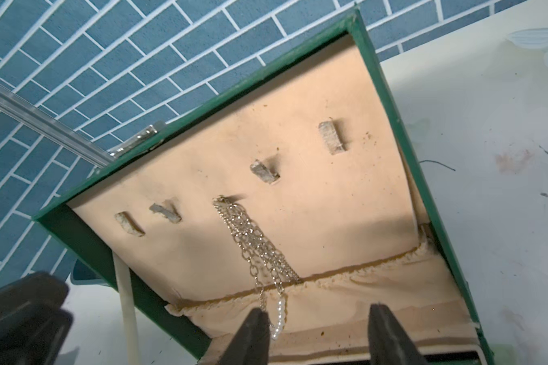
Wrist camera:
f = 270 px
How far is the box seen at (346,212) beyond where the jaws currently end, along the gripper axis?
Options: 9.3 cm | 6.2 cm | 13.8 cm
6.2 cm
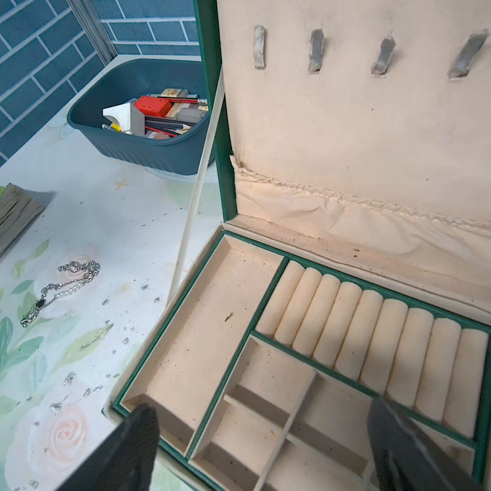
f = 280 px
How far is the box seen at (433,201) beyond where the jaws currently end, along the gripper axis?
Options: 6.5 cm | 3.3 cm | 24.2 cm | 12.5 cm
12.5 cm
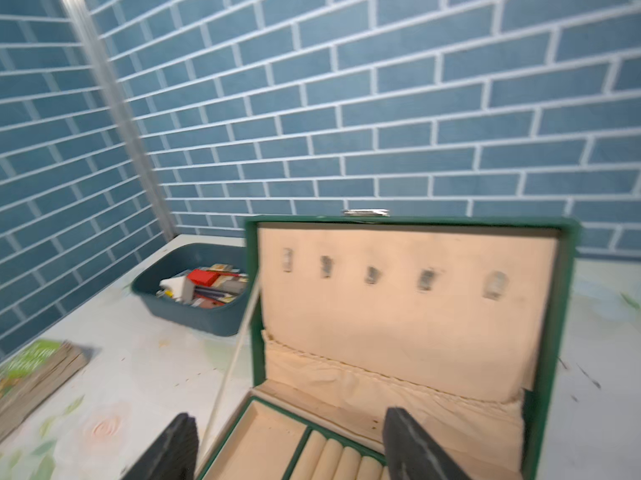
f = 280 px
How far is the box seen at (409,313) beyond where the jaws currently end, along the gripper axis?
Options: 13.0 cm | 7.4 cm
13.0 cm
